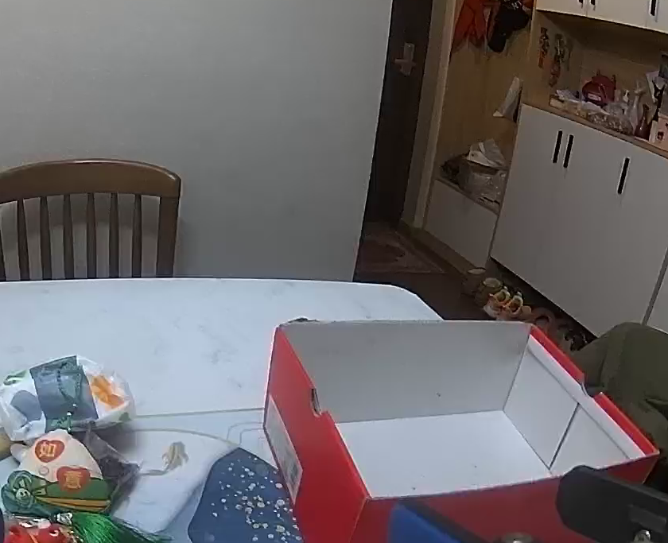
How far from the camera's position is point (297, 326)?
0.499 meters

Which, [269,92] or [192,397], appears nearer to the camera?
[192,397]

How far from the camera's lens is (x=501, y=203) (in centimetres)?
286.8

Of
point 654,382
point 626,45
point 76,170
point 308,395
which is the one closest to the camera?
point 308,395

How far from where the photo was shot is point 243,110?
1407 millimetres

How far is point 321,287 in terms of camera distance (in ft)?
2.770

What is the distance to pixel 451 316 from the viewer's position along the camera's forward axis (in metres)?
2.648

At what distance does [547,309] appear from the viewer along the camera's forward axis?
263.4 centimetres

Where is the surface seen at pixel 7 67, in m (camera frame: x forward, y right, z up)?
(1.130, -0.693, 0.486)

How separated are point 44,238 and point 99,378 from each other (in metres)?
0.909

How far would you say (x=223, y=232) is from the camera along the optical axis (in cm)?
150.8

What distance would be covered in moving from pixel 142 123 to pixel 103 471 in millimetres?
1080

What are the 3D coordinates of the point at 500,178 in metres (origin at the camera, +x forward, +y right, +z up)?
(2.905, 0.851, 0.481)

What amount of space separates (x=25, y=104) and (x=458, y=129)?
2.540 meters

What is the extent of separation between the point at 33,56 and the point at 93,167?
30.2 cm

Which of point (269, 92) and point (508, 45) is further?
point (508, 45)

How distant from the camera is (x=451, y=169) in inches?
127.54

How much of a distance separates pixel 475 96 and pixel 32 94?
101.11 inches

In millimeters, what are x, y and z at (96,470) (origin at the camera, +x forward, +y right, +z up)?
(370, -162, -137)

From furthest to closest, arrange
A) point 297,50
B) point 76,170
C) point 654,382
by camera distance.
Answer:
1. point 297,50
2. point 76,170
3. point 654,382

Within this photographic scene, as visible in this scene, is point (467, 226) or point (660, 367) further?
point (467, 226)

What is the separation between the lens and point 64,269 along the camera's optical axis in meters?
1.274

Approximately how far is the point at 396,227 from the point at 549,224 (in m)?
1.187
